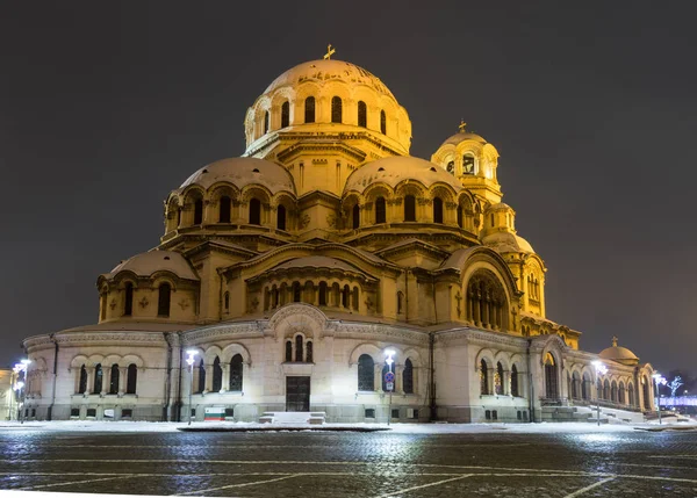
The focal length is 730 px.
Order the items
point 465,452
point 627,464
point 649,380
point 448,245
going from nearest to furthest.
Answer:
point 627,464
point 465,452
point 448,245
point 649,380

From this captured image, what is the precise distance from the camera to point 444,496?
9250 mm

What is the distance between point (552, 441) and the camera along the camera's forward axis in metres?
21.7

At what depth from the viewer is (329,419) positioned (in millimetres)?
37938

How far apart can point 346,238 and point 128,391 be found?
17.4m

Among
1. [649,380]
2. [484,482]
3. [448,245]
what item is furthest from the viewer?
[649,380]

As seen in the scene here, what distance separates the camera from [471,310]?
1855 inches

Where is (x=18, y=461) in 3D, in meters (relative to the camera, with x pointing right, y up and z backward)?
(-6.23, -4.01, -13.86)

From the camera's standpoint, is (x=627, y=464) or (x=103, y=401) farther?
(x=103, y=401)

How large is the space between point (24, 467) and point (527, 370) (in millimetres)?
36575

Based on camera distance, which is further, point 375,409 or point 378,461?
point 375,409

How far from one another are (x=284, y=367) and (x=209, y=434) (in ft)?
43.6

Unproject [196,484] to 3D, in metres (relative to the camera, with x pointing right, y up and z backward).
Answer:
(-2.13, -3.31, -10.32)

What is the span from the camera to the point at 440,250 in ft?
157

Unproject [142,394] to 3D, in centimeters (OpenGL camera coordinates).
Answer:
(-1202, -847, -4284)

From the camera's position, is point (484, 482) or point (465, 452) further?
point (465, 452)

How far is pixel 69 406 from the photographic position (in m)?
42.8

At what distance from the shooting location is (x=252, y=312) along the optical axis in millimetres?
44812

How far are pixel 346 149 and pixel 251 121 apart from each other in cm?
1091

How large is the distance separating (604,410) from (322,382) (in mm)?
19497

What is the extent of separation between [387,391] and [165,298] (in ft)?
53.2

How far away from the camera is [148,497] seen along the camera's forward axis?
8742 mm

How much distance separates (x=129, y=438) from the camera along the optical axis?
76.3 feet
